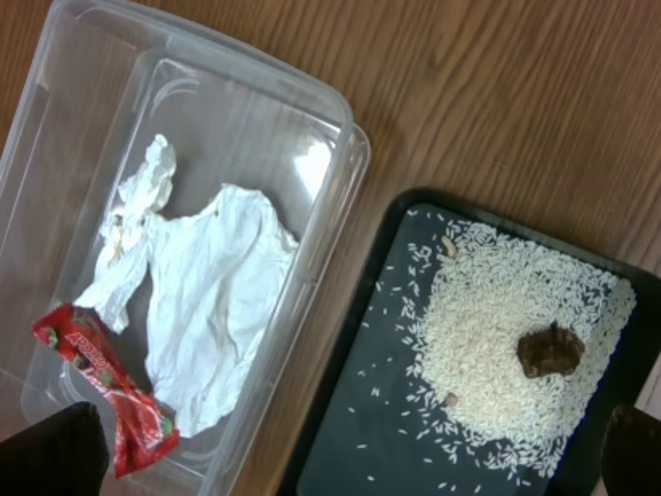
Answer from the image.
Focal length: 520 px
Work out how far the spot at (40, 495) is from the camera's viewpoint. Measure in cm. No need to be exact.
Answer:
~8 centimetres
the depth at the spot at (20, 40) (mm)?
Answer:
~426 millimetres
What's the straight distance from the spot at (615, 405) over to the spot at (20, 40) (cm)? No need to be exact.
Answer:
~53 centimetres
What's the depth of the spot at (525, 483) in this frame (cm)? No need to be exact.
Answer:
~37 centimetres
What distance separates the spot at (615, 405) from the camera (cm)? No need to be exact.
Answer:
~35 centimetres
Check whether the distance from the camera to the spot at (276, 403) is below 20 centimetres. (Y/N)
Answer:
N
